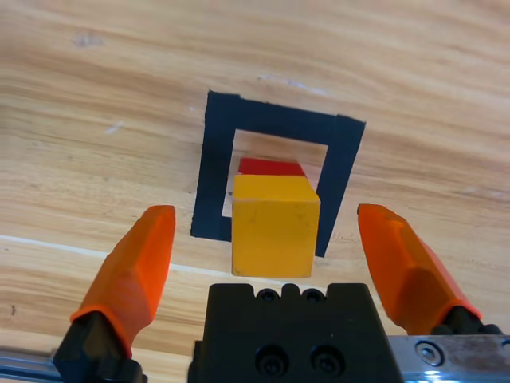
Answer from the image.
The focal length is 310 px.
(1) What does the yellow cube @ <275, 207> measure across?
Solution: 3.8cm
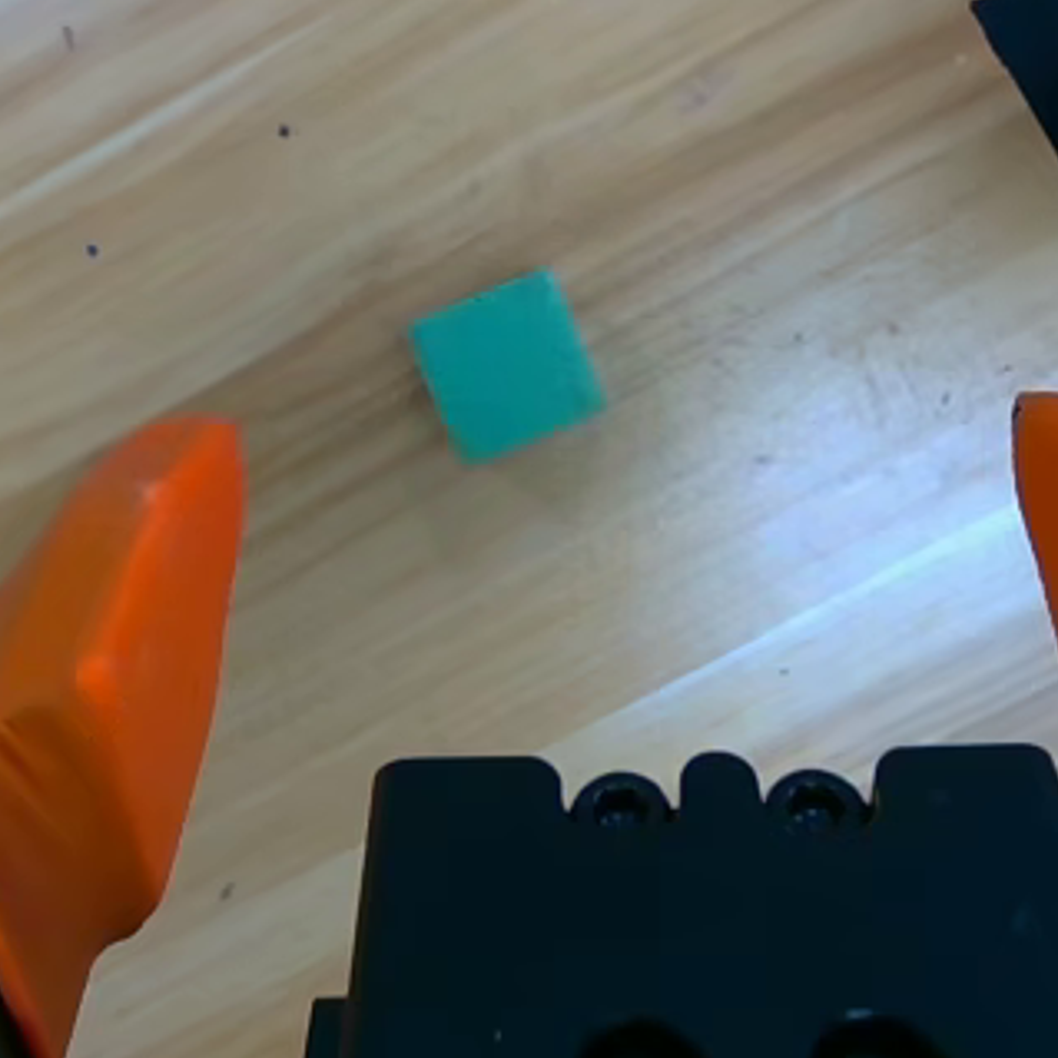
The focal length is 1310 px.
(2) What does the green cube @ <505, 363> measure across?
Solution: 3.9cm
